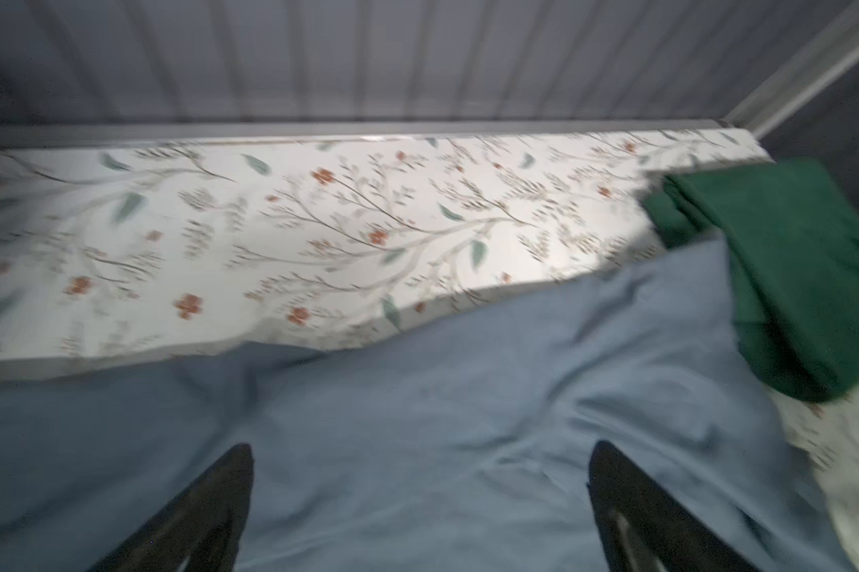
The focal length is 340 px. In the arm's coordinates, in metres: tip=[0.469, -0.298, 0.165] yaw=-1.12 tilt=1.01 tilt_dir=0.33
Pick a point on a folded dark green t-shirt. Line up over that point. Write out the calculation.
Folded dark green t-shirt: at (803, 277)
Going straight down, the gripper lands at: (370, 476)
Error right in the image ≈ 0.393 m
Error up in the image ≈ 0.150 m
Image right, in the arm's axes = (cos(yaw), sin(yaw)) = (cos(-1.12), sin(-1.12)) = (0.436, -0.900)
Image up, in the arm's axes = (-sin(yaw), cos(yaw)) = (0.900, 0.436)
Move = error right · image right + error up · image up = 0.393 · (0.436, -0.900) + 0.150 · (0.900, 0.436) = (0.306, -0.288) m
Goal = tip + move = (0.469, -0.298) + (0.306, -0.288) = (0.775, -0.586) m
Length of the move = √(0.306² + (-0.288)²) = 0.420 m
Lined up before the move (within 0.02 m)? 0.420 ≥ 0.02, so no
